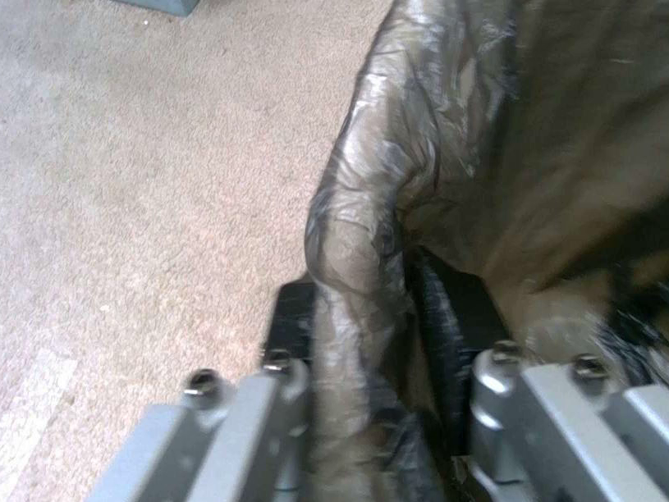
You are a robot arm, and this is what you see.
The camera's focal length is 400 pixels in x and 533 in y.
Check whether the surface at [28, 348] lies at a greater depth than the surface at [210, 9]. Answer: No
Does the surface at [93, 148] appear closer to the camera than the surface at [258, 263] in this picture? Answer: No
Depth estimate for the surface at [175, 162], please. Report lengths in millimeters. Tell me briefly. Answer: Looks like 455 millimetres.
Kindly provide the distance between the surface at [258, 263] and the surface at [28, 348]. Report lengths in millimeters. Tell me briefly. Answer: Best guess: 238 millimetres.
